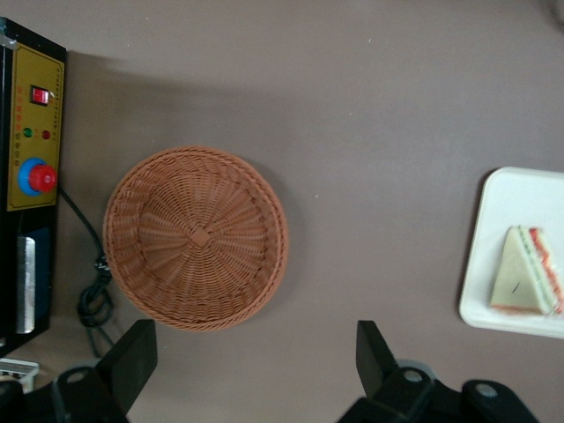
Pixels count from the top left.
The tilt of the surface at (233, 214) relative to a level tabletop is 1°.
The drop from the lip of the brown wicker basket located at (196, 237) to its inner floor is 1.7 inches.
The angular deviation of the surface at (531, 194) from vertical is 89°.
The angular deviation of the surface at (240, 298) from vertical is 34°.
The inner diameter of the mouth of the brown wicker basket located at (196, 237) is 10.7 inches.
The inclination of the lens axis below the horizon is 82°.
